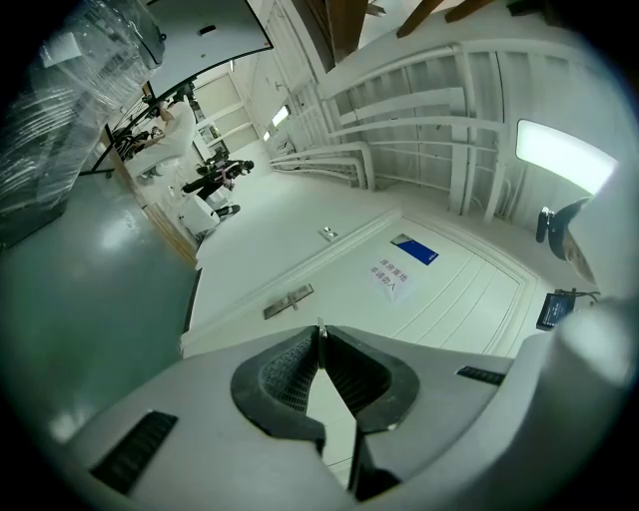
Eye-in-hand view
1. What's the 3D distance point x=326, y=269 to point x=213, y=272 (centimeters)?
About 128.1cm
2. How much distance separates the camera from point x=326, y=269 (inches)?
About 37.7in
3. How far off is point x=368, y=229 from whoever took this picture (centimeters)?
About 107.8cm
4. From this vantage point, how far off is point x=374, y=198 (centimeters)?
About 142.9cm
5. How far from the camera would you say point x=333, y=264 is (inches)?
About 38.2in
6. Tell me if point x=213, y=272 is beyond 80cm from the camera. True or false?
True
